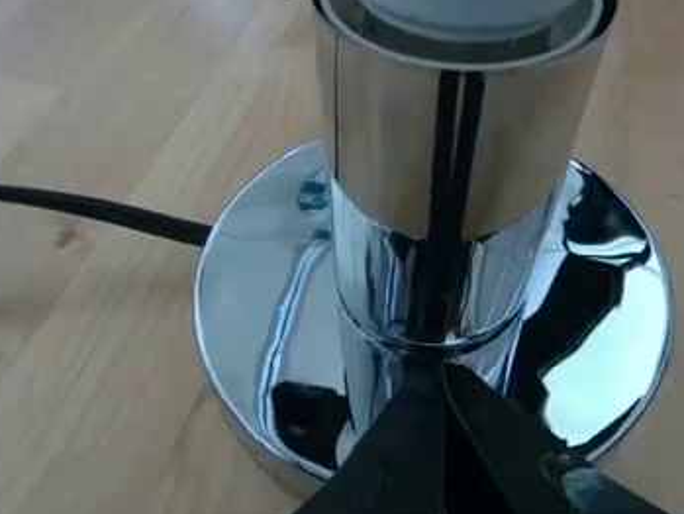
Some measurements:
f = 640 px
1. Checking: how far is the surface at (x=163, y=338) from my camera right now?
14.5cm
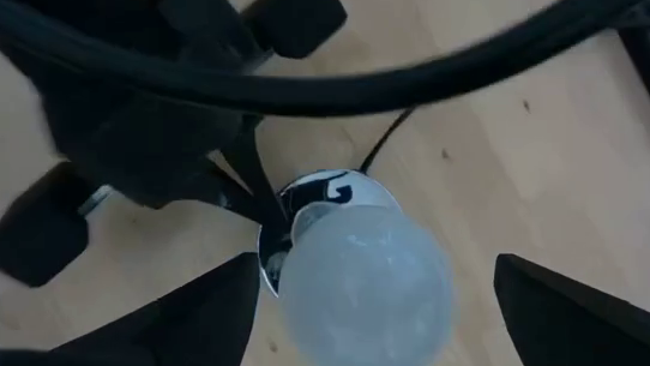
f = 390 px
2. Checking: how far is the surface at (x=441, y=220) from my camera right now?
26.7cm
